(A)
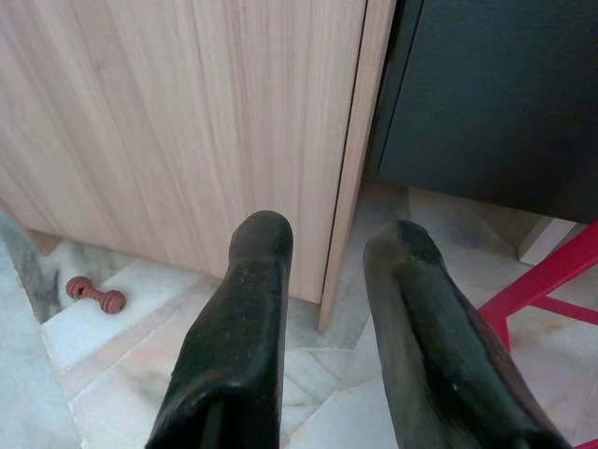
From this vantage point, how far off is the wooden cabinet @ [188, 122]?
Around 14.5 inches.

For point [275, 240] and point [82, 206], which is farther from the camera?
The more distant is point [82, 206].

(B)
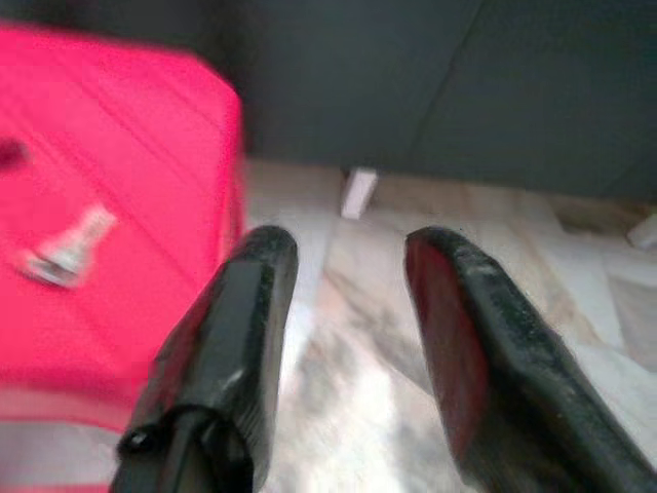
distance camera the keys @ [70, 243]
It's about 9.1 inches away.

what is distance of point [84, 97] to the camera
That's 12.0 inches.

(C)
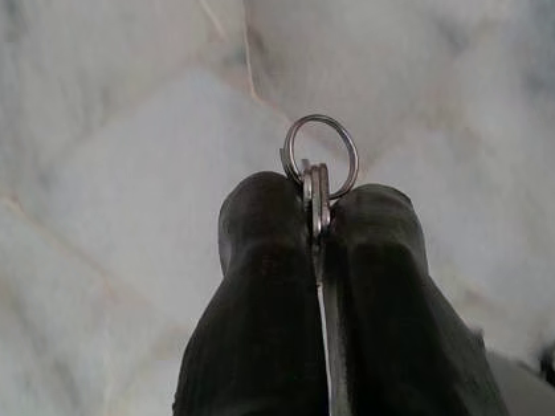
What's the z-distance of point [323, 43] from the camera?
Maybe 25.9 inches.

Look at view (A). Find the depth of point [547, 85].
16.0 inches from the camera.

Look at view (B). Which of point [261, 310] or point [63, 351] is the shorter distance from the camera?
Going with point [261, 310].

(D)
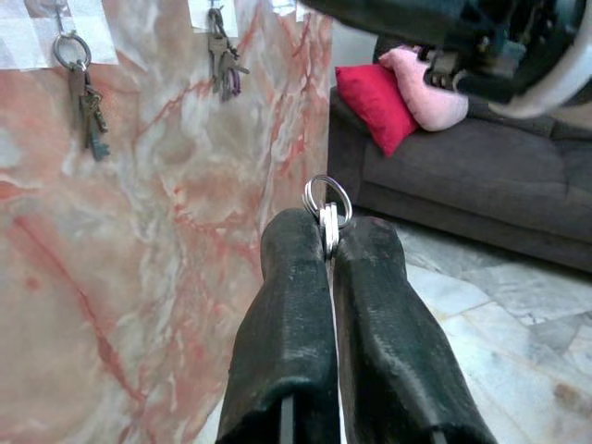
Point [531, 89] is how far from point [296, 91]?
Estimated: 23.8 inches.

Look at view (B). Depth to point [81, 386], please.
About 7.6 inches.

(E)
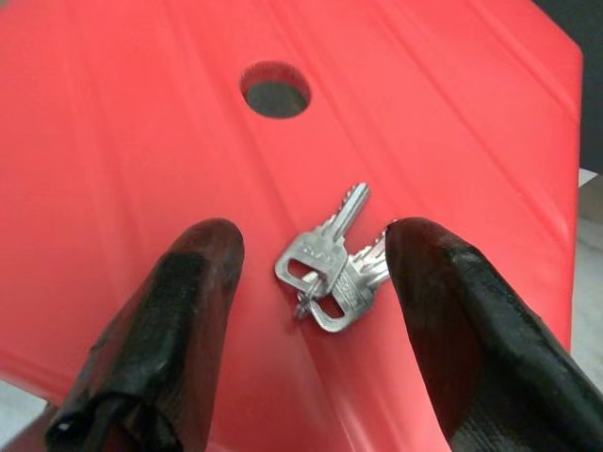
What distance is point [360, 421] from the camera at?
I'd say 3.9 inches.

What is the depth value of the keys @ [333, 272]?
The depth is 4.4 inches.

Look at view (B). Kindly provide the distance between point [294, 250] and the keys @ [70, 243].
About 7.6 inches apart.

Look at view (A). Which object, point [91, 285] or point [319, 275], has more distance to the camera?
Point [91, 285] is further away.

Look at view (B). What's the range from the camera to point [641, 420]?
Close to 30.7 inches.

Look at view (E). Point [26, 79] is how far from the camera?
I'd estimate 5.3 inches.

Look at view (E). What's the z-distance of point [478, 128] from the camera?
Depth: 6.0 inches.

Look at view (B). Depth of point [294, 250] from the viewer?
Maybe 3.6 inches.

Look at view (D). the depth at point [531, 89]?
Close to 5.8 inches.

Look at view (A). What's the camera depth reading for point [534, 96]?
16.5 inches or so.

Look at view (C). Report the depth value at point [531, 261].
Somewhere near 25.2 inches.

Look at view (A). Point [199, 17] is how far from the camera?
Close to 11.2 inches.

